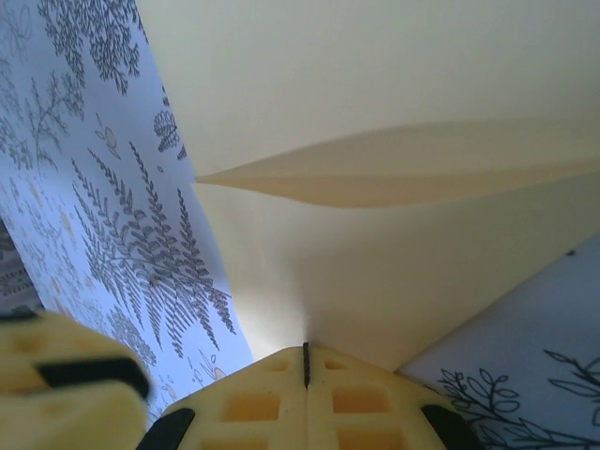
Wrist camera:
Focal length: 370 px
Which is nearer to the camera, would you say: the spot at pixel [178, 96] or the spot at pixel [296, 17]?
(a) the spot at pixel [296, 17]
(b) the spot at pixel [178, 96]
(a)

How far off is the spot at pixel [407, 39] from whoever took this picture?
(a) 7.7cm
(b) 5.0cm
(b)

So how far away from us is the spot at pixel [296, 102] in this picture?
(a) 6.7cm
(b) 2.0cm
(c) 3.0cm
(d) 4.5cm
(a)

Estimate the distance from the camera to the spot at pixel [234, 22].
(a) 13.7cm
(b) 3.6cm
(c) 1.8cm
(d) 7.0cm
(d)

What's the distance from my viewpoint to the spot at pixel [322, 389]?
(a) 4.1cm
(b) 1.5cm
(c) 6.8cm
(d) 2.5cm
(c)

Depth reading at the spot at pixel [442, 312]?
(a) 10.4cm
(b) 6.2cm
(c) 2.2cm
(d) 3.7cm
(b)

